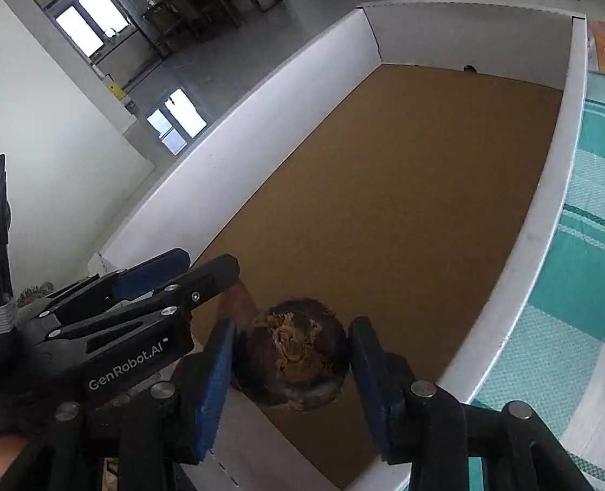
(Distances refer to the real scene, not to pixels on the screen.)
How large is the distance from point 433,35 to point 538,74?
13.0 centimetres

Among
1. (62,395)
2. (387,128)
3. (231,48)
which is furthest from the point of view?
(231,48)

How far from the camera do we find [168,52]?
3.991 meters

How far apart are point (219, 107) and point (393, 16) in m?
1.884

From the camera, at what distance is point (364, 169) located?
30.5 centimetres

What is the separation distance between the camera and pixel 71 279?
1727 millimetres

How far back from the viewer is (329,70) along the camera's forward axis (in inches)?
13.71

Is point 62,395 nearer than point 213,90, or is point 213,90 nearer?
point 62,395

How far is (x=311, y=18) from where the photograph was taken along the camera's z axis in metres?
2.364

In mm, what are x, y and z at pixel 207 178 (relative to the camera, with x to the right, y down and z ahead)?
(-93, -65, 312)

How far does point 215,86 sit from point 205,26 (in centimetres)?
199.6

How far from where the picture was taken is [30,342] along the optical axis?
0.100 metres

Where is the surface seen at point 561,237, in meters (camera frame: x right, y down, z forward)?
(0.191, -0.005, 0.190)

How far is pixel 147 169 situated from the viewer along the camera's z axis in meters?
1.839

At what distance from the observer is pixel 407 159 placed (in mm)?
290

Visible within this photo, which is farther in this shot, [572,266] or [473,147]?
[473,147]

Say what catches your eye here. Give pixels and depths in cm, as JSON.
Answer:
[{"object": "dark round fruit", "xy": [292, 352], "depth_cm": 9.7}, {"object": "cardboard box", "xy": [394, 216], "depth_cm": 26.2}]

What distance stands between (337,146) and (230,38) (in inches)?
139.58
